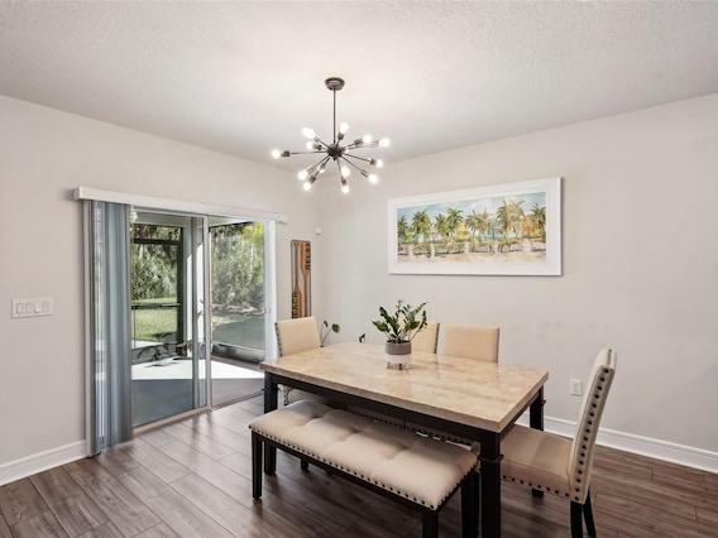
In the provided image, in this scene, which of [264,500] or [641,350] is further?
[641,350]

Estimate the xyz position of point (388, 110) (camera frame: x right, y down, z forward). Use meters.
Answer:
(0.22, -1.19, 2.90)

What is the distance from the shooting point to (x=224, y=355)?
514 cm

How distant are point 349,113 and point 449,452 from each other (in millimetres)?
2391

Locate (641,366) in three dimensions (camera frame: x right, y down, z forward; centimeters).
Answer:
(216, 75, 297)

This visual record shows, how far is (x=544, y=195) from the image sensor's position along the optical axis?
10.9 ft

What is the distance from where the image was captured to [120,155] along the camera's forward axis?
3.17m

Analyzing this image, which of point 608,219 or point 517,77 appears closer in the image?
point 517,77

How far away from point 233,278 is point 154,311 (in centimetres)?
99

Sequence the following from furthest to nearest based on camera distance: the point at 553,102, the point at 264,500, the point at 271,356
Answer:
the point at 271,356 > the point at 553,102 > the point at 264,500

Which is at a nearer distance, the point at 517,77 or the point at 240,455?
the point at 517,77

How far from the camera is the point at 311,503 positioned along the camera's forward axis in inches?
91.1

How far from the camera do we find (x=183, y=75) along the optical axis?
92.0 inches

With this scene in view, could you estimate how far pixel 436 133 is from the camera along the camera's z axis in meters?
3.40

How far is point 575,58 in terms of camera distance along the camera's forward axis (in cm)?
222

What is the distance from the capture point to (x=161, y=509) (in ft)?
7.38

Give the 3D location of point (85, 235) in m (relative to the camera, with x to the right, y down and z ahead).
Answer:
(-2.09, -0.26, 2.92)

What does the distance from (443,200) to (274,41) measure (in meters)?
2.34

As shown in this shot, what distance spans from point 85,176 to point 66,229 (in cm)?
44

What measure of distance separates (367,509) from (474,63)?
2.68 metres

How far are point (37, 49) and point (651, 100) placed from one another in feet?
12.8

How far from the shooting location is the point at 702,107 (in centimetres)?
273

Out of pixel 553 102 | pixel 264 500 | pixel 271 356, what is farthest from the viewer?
pixel 271 356
